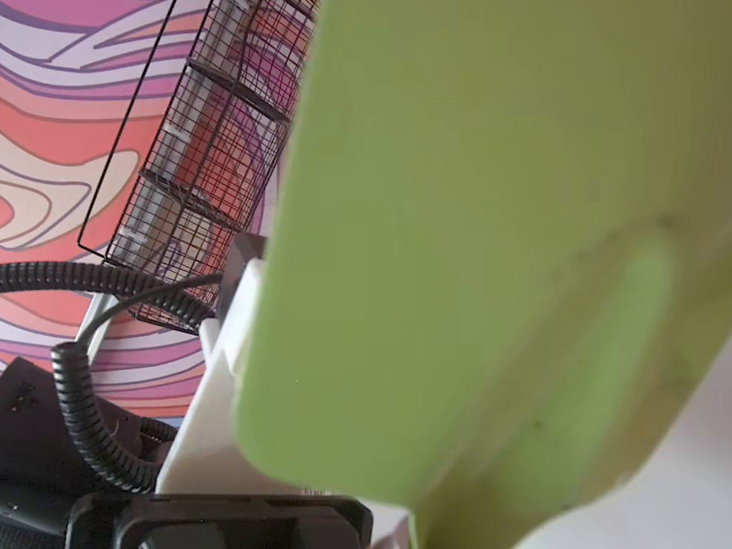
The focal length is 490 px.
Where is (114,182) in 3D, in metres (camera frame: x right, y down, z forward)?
(-0.305, -0.100, 0.597)

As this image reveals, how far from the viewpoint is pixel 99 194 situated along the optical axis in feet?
1.953

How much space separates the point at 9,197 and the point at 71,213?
6.5 centimetres

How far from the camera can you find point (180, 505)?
0.143 meters

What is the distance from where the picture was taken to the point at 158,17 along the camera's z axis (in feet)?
1.913

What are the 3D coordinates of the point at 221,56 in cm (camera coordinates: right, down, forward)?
(-17.0, -23.0, 59.7)

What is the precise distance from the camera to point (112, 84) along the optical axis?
0.580 meters

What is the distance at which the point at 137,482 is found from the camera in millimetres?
163

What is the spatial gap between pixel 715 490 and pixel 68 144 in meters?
0.668

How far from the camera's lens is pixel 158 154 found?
0.595 m

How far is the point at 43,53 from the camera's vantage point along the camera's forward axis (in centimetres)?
55.5

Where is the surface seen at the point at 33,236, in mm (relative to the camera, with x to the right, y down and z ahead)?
(-400, -40, 581)

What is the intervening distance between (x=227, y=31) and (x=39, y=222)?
0.999ft

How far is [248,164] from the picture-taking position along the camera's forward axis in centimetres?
62.4

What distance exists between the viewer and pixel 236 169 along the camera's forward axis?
0.621 m
